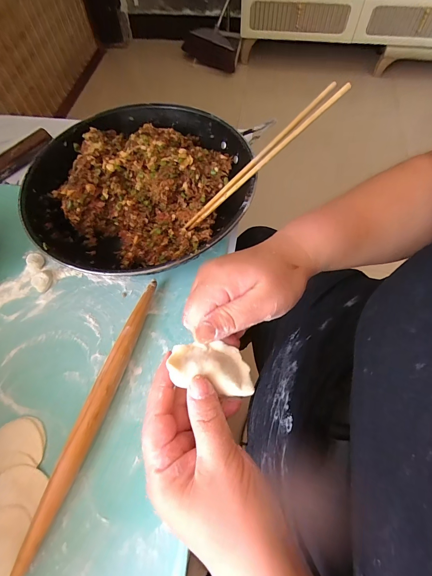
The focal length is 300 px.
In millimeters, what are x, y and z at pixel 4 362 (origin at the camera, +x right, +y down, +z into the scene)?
(-271, 95, 378)

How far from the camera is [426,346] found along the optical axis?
15.9cm

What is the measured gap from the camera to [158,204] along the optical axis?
0.462m

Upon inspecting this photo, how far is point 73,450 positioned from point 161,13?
98.33 inches

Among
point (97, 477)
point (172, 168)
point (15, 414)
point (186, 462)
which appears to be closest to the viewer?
point (186, 462)

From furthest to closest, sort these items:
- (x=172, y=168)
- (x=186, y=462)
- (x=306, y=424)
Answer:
1. (x=172, y=168)
2. (x=306, y=424)
3. (x=186, y=462)

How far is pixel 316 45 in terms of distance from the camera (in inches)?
63.89

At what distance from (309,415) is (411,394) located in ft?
0.401

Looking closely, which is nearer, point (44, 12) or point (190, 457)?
point (190, 457)

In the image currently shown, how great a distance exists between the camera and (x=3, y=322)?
0.405 m

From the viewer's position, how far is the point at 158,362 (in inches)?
14.57

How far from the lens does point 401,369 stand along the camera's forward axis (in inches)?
6.51

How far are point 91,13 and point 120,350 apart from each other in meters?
2.445

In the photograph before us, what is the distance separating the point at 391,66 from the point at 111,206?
1.989 m

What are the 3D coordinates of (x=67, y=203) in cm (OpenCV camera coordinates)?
(-20.7, -11.7, 41.2)

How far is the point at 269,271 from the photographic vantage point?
19.6 cm

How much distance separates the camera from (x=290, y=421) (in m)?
0.278

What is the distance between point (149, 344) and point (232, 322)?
0.733ft

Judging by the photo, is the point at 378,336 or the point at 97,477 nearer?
the point at 378,336

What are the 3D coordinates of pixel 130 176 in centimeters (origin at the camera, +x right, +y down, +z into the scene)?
(-13.2, -17.2, 45.4)

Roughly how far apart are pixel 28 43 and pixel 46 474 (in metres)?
1.824

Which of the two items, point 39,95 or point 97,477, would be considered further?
point 39,95

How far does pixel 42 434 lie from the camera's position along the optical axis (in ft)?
1.107
